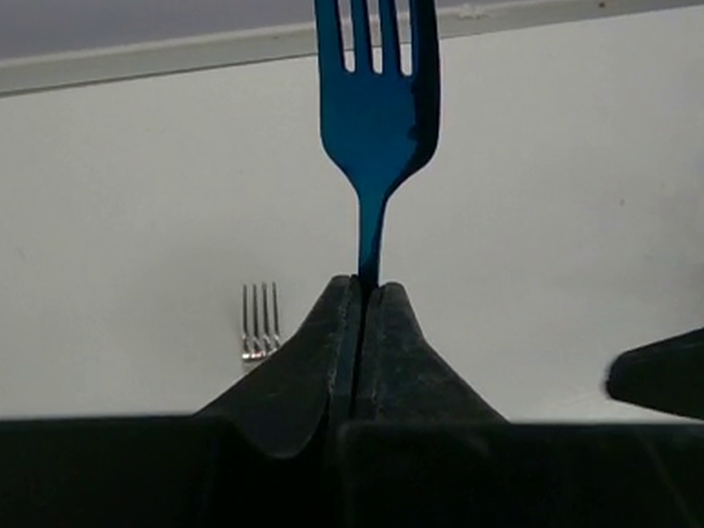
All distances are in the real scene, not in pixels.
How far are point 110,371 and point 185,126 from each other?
19.0cm

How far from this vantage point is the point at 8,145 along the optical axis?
0.514m

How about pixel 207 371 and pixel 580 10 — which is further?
pixel 580 10

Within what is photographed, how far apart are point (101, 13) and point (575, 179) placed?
1.280 ft

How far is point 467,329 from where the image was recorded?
19.61 inches

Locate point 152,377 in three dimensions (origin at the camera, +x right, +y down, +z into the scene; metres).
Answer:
(-0.123, 0.070, 0.459)

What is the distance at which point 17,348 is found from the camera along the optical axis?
0.456m

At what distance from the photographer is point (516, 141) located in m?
0.575

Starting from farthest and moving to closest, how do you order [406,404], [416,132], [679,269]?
[679,269]
[416,132]
[406,404]

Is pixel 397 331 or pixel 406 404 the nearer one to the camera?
pixel 406 404

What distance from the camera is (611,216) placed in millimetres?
555

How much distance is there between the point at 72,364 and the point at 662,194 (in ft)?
1.505

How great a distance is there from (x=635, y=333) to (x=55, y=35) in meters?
0.489

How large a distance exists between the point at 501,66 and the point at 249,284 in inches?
11.69

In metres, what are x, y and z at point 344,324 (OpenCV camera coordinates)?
(-0.001, 0.009, 0.115)

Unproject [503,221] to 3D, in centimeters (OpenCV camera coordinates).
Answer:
(11.6, -3.2, 53.9)

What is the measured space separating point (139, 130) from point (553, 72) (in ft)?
1.156

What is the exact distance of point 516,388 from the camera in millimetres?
484

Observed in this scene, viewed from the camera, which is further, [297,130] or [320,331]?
[297,130]

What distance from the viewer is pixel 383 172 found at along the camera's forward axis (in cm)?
14.3

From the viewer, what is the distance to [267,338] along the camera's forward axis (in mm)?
477

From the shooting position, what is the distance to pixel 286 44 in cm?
59.1

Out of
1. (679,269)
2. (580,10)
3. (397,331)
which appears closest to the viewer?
(397,331)
